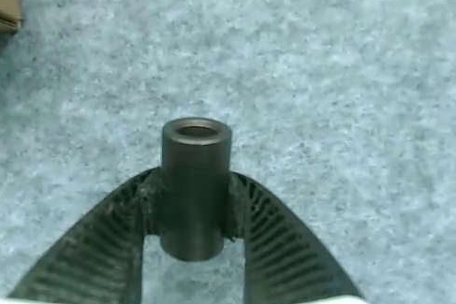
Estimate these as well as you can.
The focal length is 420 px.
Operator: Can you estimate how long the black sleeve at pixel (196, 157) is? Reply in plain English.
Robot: Along its longest axis, the black sleeve at pixel (196, 157) measures 1.6 in.
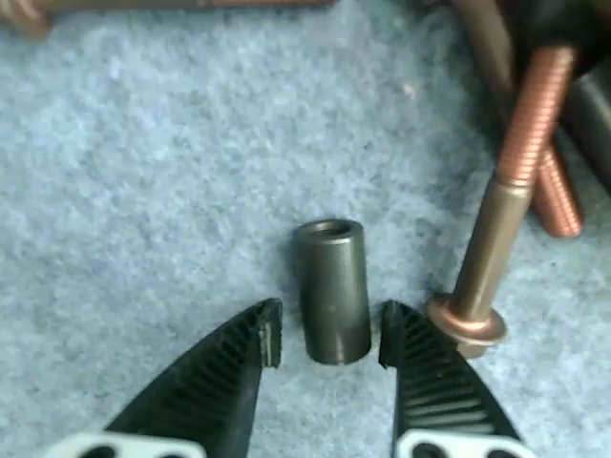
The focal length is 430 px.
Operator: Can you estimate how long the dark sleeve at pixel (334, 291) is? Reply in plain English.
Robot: Along its longest axis, the dark sleeve at pixel (334, 291) measures 1.5 in.
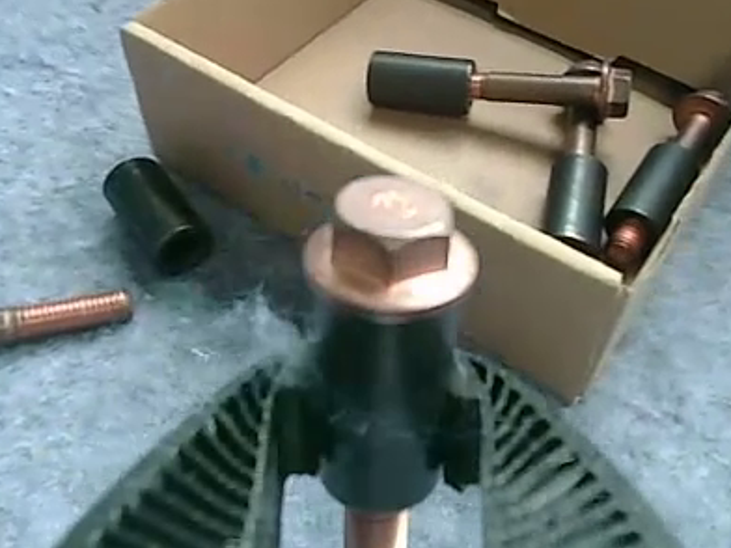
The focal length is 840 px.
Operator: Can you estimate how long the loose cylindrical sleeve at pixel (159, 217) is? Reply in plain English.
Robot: Along its longest axis, the loose cylindrical sleeve at pixel (159, 217) measures 1.5 in.
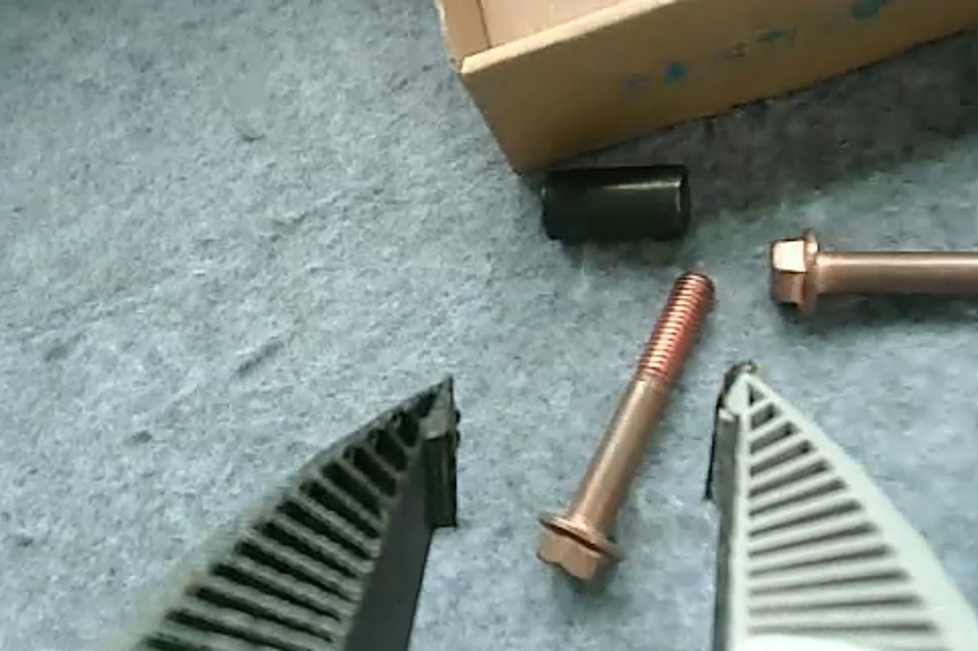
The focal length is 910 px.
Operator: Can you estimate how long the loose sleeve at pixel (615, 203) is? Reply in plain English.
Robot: Along its longest axis, the loose sleeve at pixel (615, 203) measures 1.4 in.
